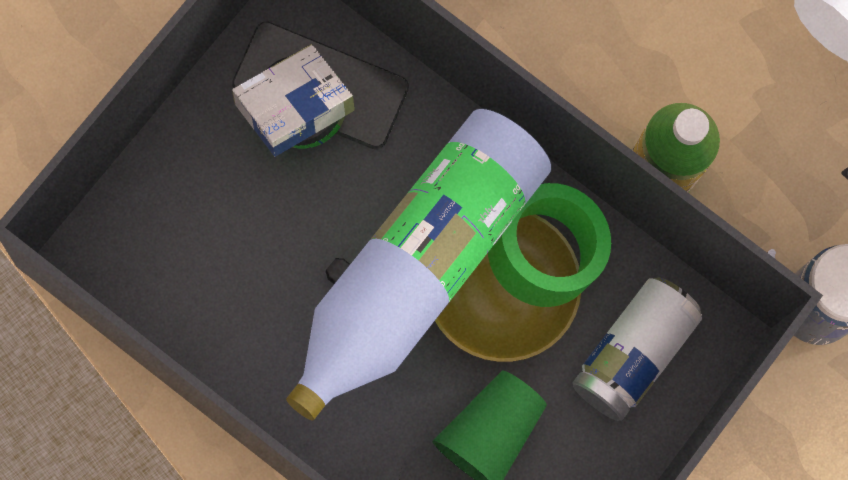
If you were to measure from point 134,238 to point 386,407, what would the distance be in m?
0.28

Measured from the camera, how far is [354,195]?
211.1 centimetres

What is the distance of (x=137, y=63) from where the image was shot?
1.95m

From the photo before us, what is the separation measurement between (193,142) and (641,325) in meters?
0.46

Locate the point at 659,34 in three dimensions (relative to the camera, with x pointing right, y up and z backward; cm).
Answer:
(22.8, 19.9, -216.5)

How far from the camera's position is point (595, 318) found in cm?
210.1

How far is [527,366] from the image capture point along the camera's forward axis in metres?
2.09

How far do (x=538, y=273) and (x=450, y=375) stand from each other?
147mm

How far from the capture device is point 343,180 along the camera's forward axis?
2114mm

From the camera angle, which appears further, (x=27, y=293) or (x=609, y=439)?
(x=27, y=293)

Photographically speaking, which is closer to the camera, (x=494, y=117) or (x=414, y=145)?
(x=494, y=117)

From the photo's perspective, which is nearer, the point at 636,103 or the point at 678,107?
the point at 678,107

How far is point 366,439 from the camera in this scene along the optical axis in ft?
6.78

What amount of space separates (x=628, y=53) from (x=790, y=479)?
0.43m

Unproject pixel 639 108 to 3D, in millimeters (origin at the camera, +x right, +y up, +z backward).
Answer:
(207, 126, -2148)

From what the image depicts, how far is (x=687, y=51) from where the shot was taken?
2163 mm

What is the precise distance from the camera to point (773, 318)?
207.8 centimetres
